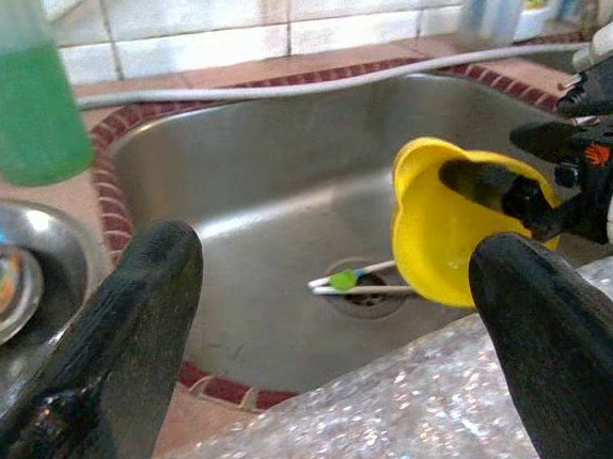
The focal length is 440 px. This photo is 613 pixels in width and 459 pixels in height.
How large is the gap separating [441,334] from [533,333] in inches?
3.64

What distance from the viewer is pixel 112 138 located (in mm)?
358

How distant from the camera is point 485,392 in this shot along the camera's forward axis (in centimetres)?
14.5

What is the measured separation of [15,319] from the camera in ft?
0.566

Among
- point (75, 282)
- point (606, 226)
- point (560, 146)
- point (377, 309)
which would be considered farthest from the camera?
point (377, 309)

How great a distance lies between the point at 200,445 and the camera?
0.136 metres

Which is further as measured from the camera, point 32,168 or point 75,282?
point 32,168

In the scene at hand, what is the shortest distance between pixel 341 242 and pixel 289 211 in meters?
0.074

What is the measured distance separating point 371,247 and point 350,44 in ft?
0.868

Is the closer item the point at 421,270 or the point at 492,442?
the point at 492,442

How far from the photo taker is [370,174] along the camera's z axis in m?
0.558

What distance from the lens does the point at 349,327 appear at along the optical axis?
15.94 inches

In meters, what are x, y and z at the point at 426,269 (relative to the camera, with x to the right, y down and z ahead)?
(0.086, 0.029, 0.308)

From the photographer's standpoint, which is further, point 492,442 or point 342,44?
point 342,44

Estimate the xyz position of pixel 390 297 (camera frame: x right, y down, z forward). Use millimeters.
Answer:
(85, 69, 435)

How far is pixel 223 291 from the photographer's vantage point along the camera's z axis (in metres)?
0.430

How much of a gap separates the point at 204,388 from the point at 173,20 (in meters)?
0.402

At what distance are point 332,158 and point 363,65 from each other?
112mm

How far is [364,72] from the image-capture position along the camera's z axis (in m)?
0.483

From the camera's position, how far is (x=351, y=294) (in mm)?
438

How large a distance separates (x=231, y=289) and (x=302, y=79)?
0.771 ft

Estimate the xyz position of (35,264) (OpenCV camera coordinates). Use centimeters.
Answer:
(-12.4, 1.6, 19.4)

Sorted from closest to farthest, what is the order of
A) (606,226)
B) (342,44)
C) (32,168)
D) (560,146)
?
(606,226)
(560,146)
(32,168)
(342,44)
